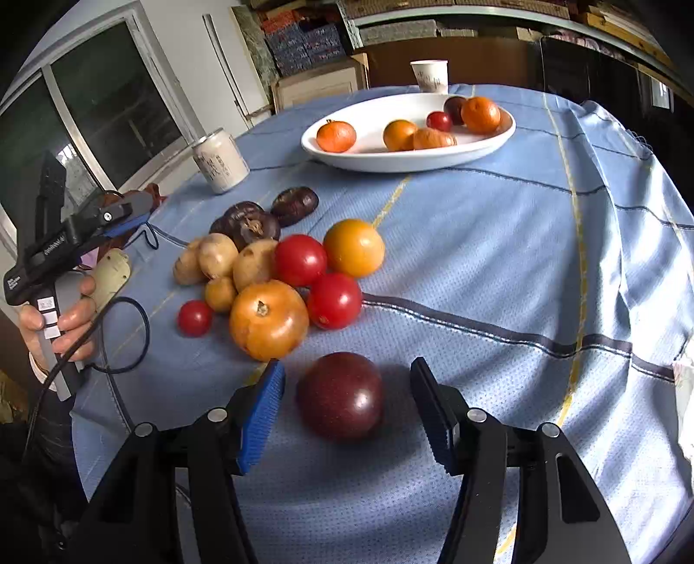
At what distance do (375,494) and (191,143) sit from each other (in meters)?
1.683

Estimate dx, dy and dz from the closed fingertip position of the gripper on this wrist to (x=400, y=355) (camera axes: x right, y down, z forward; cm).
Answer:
(2.5, -0.6, 0.4)

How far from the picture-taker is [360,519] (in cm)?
8.3

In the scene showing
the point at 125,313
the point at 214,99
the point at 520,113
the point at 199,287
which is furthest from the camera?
the point at 214,99

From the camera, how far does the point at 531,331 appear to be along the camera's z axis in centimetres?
11.7

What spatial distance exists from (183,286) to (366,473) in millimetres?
232

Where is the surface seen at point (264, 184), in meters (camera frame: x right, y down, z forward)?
(-0.110, -0.145, 0.314)

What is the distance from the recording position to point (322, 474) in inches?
3.96

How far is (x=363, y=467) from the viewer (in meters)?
0.100

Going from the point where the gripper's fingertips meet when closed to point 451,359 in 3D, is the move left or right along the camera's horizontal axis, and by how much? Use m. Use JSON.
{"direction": "right", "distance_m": 0.050}

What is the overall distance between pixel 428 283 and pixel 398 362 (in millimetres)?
51

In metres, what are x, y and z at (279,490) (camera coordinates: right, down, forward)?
(-0.032, 0.090, 0.097)

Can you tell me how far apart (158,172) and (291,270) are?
4.743 feet

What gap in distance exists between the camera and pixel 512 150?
22.5 centimetres

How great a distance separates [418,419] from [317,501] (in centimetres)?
5.9

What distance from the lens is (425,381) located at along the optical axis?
9.6 cm

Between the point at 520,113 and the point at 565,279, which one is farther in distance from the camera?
the point at 520,113

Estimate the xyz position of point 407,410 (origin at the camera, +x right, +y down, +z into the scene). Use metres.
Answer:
(0.026, 0.052, 0.112)

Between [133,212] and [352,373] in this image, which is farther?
[133,212]

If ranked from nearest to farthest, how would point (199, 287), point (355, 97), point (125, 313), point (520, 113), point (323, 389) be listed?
point (323, 389)
point (199, 287)
point (125, 313)
point (520, 113)
point (355, 97)

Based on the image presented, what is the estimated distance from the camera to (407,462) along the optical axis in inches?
3.79

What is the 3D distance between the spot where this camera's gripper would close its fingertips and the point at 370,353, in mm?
15

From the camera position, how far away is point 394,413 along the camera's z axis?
11.3 centimetres

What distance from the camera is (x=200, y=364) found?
159mm

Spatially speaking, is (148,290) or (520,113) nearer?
(148,290)

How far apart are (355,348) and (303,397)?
4.7cm

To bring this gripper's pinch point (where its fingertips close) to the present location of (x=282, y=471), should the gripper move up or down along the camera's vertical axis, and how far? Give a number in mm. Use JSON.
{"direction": "down", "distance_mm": 47}
